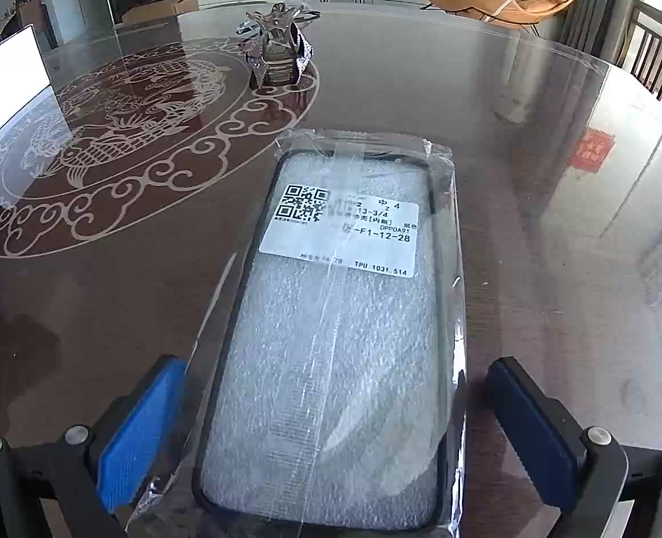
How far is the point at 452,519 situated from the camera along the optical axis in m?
0.083

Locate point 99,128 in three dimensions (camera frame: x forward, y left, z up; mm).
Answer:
(225, 189, 112)

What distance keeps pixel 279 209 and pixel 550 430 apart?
13.3cm

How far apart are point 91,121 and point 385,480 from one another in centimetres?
32.7

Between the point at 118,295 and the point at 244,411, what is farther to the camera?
the point at 118,295

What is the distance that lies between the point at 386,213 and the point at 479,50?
12.73 inches

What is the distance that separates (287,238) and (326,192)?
0.103 ft

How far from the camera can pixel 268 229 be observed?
147 millimetres

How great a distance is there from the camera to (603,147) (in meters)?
0.218

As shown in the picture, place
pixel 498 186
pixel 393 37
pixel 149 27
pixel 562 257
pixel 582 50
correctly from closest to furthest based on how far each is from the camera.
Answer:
pixel 562 257 → pixel 498 186 → pixel 393 37 → pixel 149 27 → pixel 582 50

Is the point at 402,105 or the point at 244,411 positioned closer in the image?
the point at 244,411

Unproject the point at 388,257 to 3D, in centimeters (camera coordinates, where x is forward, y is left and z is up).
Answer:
(13.9, -2.3, 0.4)

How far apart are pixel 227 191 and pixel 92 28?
4812 mm

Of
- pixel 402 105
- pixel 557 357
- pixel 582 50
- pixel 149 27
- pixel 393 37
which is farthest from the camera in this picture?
pixel 582 50

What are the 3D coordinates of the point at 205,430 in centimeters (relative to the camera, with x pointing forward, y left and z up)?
(10.1, 4.1, -5.3)

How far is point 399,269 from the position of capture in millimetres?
136

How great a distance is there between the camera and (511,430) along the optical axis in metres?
0.092

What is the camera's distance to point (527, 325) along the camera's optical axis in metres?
0.130

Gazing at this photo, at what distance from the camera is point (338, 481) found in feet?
0.300

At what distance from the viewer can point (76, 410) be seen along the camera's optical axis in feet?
0.355

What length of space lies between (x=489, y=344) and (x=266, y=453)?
0.299 feet

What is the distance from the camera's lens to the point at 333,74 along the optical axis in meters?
0.259

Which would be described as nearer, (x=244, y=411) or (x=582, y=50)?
(x=244, y=411)
